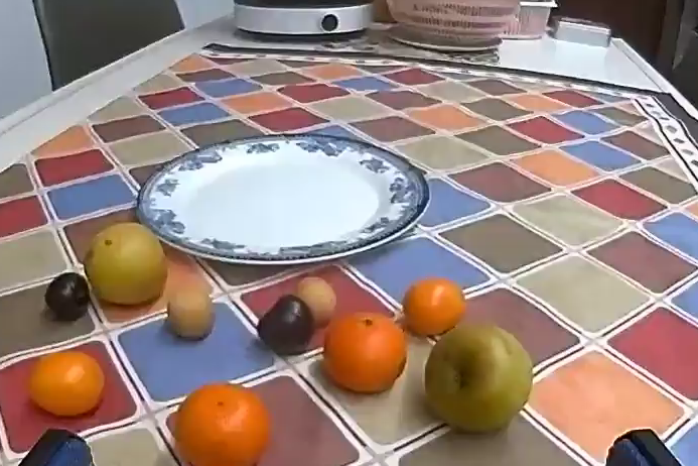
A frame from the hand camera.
The green pear @ [477, 371] — depth?
254 mm
What's the actual width across the green pear @ [477, 371]?
48 mm
Given the blue-and-white plate @ [292, 198] and the small tan fruit @ [320, 299], return the one closer to the camera.
the small tan fruit
